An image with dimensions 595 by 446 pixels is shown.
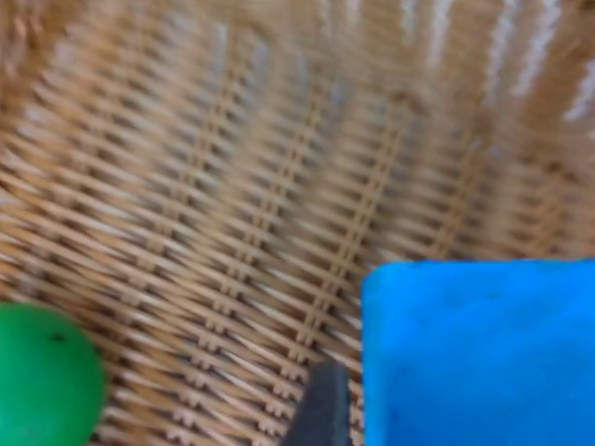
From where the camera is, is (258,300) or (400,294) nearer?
(400,294)

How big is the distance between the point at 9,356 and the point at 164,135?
75mm

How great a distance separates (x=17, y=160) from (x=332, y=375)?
124 millimetres

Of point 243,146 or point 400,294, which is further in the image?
point 243,146

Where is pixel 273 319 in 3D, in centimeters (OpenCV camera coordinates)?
(-0.7, 2.8, 17.6)

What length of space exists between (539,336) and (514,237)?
2.53 inches

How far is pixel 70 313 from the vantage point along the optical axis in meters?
0.17

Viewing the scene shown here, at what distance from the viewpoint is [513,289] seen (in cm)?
12.5

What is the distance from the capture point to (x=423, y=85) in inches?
7.18

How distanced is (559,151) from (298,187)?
0.08 meters

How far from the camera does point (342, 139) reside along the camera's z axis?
184mm

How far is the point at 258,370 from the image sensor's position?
0.17m

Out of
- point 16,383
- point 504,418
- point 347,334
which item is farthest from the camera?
point 347,334

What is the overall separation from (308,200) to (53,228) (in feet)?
0.24

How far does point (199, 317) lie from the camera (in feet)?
0.58

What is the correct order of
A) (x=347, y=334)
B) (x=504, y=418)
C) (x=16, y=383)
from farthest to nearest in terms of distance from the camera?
1. (x=347, y=334)
2. (x=16, y=383)
3. (x=504, y=418)

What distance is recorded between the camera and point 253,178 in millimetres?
182

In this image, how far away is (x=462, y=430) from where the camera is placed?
118 millimetres

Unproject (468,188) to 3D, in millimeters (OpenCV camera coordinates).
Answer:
(50, -10, 183)

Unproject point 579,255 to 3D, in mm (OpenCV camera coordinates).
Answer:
(83, 10, 182)

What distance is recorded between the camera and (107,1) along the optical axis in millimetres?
189

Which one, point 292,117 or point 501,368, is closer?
point 501,368

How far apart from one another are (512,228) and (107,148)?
12.1cm
